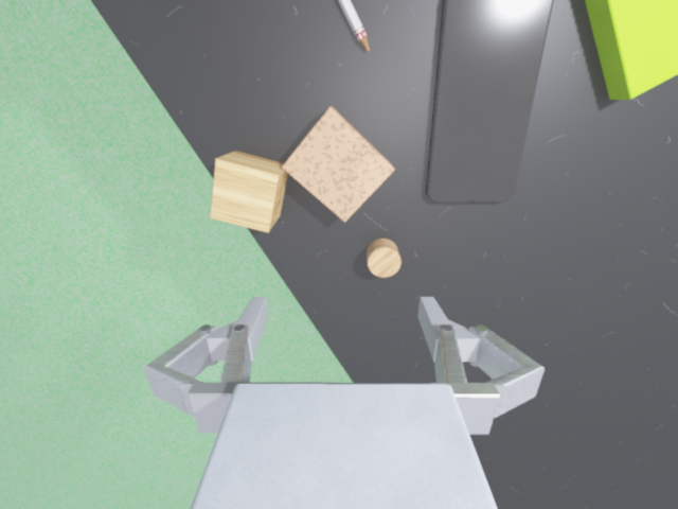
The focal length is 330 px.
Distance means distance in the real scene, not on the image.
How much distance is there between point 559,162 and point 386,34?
0.176 metres

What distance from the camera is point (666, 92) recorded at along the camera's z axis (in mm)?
253

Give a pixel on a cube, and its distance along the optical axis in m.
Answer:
(248, 191), 0.250 m

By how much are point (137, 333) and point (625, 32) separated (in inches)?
64.67

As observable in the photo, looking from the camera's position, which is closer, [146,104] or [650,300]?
[650,300]

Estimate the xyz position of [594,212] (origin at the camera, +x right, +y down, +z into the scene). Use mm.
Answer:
(227, -37, 293)

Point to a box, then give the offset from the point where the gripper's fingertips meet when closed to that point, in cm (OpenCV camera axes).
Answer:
[338,164], offset (-0.2, -9.8, 8.3)

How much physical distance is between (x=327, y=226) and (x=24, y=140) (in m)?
1.325

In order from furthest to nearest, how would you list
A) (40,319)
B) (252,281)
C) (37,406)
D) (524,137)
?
(37,406) → (40,319) → (252,281) → (524,137)

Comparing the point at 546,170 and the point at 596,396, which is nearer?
the point at 546,170

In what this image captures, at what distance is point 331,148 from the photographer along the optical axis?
25.4 cm

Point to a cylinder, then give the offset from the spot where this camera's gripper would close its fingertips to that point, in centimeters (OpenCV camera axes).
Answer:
(382,258), offset (3.7, -2.5, 11.9)

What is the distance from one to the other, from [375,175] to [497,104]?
0.107 m

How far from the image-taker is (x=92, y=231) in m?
1.209

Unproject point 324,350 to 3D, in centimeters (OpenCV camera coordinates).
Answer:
(-6.0, 40.4, 139.4)

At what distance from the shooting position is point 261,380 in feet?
4.847

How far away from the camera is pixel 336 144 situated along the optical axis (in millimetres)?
252

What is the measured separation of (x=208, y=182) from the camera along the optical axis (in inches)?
44.00

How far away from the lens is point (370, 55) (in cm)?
25.1

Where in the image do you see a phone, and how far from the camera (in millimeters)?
(483, 97), 252 millimeters

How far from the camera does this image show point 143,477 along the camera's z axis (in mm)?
1806
